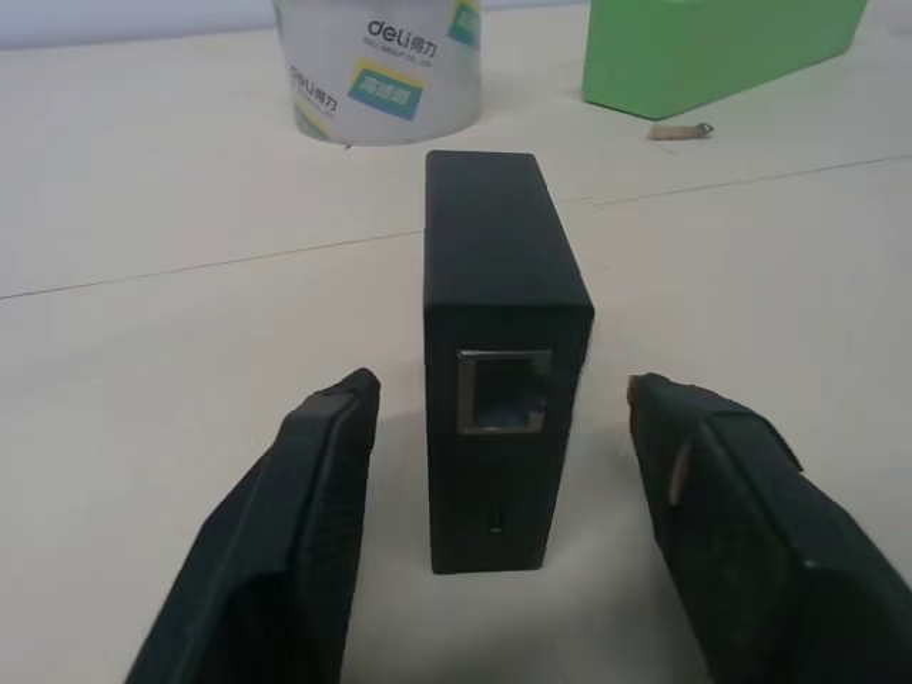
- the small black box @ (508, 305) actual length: 8 cm
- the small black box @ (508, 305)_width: 2 cm
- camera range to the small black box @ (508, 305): 7 cm
